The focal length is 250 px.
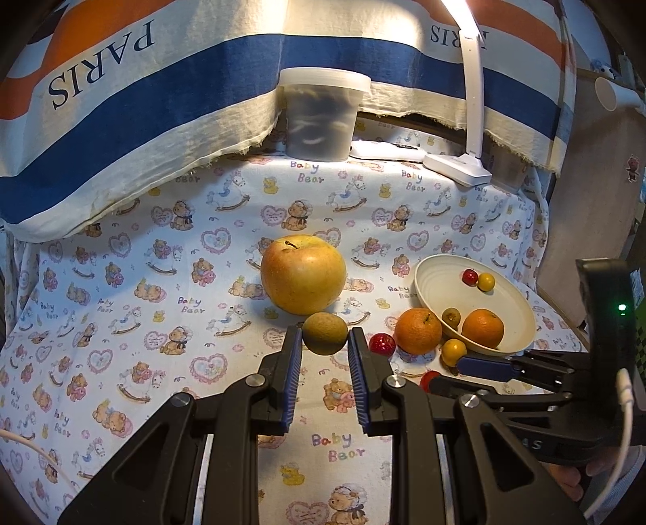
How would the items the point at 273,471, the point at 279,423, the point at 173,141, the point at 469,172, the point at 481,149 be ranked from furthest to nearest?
the point at 481,149
the point at 469,172
the point at 173,141
the point at 273,471
the point at 279,423

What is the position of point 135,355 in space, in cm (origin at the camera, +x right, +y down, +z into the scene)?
(-18.7, 8.6, 18.6)

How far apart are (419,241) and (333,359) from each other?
0.209 m

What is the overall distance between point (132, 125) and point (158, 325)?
0.205 metres

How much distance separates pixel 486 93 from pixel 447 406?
1.287 feet

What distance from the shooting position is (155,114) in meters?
0.147

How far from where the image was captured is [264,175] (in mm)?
239

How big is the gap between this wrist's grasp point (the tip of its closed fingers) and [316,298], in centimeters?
10.5

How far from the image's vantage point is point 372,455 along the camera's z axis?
0.480 feet

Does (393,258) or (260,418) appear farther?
(393,258)

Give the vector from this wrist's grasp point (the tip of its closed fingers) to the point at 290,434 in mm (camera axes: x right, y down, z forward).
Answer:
(-24, 91, 27)

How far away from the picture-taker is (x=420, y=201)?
0.294 metres

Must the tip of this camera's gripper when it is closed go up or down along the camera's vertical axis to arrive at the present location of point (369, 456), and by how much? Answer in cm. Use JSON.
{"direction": "down", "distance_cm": 10.6}

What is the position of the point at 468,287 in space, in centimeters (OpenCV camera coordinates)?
(22.3, 2.7, 32.9)

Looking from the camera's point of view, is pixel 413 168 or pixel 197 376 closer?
pixel 197 376

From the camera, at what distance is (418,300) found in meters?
0.302

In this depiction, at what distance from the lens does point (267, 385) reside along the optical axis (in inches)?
3.02

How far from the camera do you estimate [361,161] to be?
0.276 m

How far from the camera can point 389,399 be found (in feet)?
0.242

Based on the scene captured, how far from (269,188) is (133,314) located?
217 millimetres

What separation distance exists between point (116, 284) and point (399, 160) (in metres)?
0.424

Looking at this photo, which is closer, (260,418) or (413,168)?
(260,418)

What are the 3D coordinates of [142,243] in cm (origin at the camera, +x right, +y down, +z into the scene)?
(-21.5, -3.1, 24.1)

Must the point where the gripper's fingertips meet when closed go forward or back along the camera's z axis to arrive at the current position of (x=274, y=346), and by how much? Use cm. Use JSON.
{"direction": "forward", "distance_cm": 9.7}

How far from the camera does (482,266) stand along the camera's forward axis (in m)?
0.346

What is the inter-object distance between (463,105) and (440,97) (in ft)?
0.183

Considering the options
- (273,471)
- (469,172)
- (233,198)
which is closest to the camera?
(273,471)
